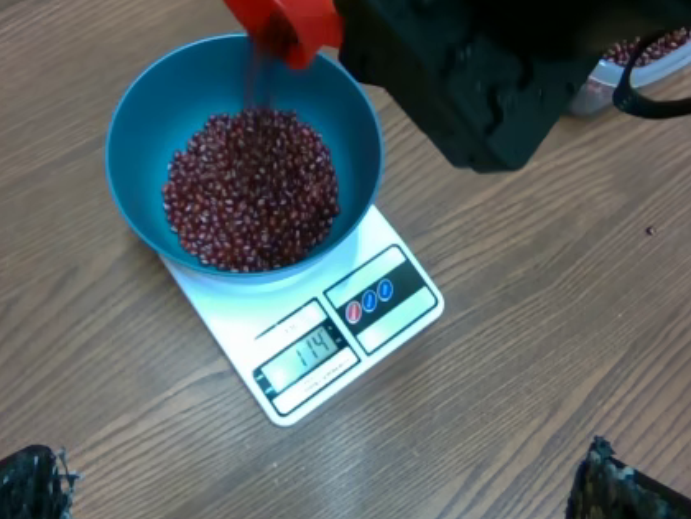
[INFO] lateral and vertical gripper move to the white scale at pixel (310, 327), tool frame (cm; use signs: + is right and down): (-1.0, 11.7)
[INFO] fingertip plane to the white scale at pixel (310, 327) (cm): 25.5
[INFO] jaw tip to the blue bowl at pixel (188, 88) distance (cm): 32.9
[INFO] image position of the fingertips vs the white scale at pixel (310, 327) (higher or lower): lower
